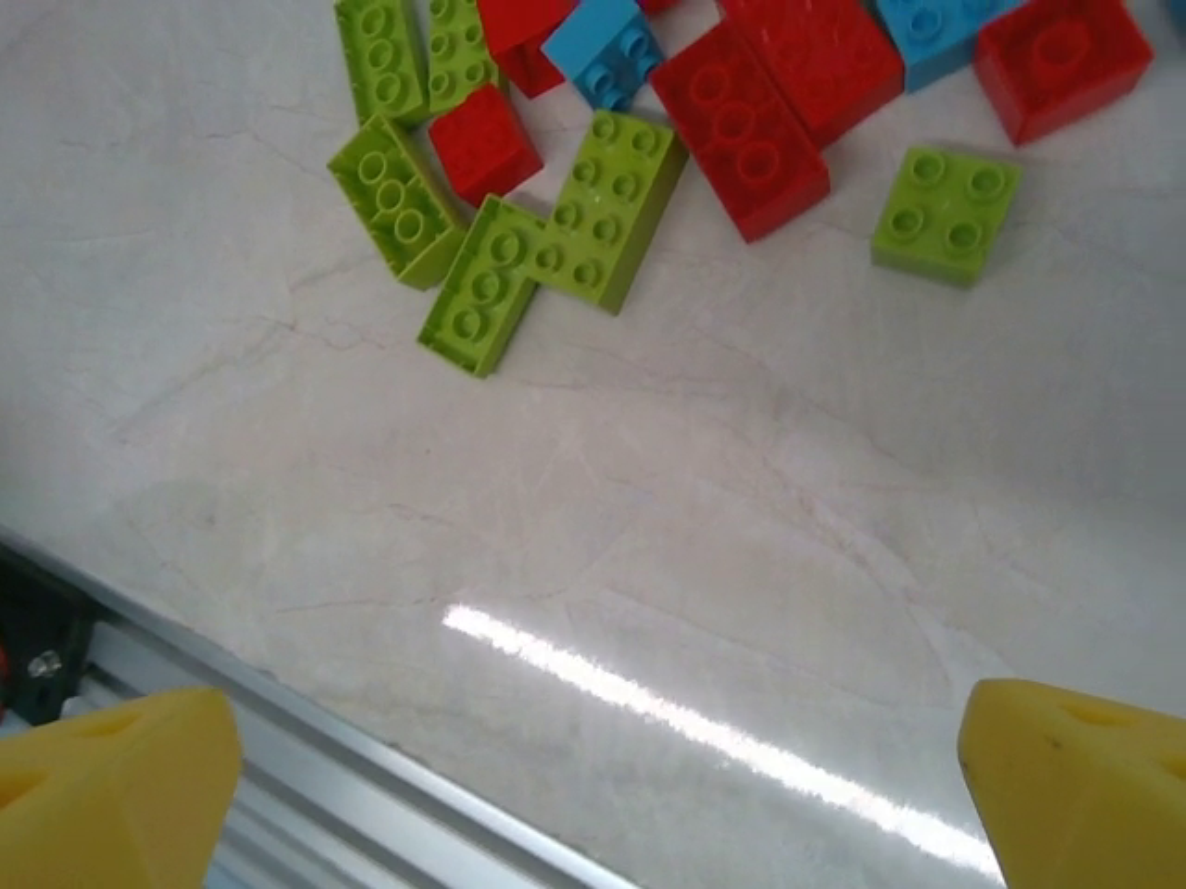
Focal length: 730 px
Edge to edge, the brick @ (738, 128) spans 3.2 centimeters.
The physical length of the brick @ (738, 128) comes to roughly 6.6 centimeters.
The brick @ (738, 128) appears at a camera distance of 23.4 centimeters.
